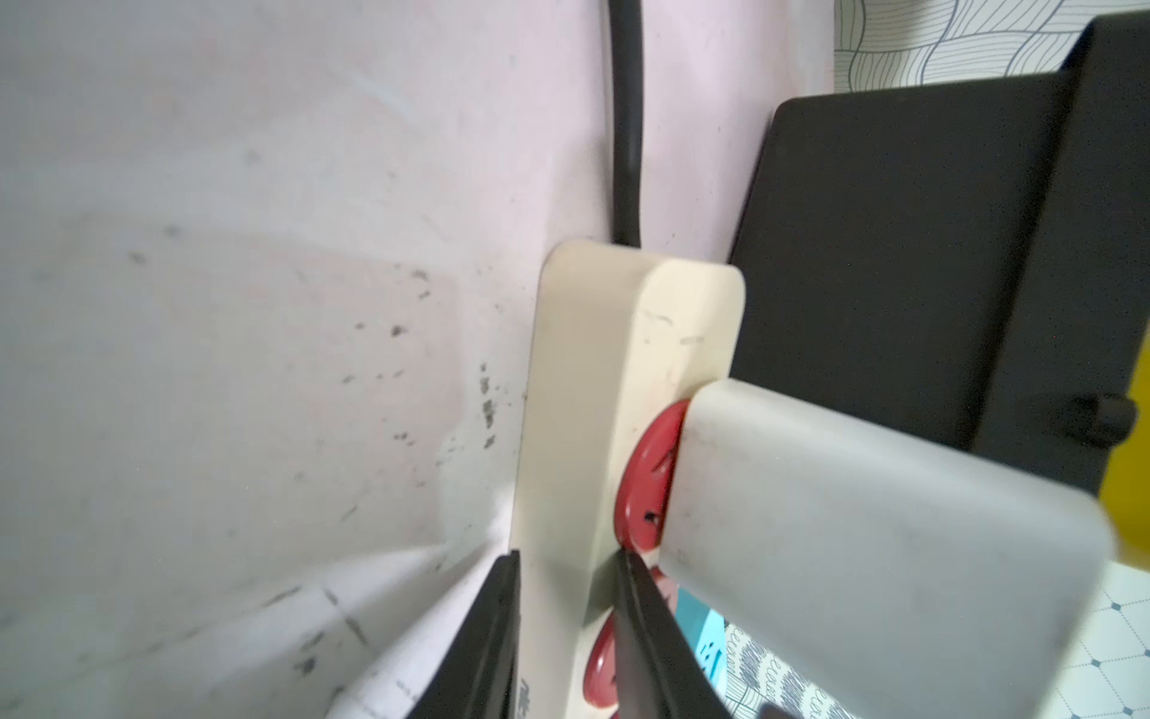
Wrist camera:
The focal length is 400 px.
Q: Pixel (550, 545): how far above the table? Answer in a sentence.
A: It's 0.016 metres up.
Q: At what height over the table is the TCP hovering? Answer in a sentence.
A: The tips are 0.020 metres up.
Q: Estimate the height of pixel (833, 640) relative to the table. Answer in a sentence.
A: Its height is 0.070 metres.
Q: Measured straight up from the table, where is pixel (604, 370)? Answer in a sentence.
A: It's 0.023 metres up.
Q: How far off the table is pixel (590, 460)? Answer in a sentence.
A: Its height is 0.023 metres.
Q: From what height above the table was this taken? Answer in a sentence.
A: It's 0.058 metres up.
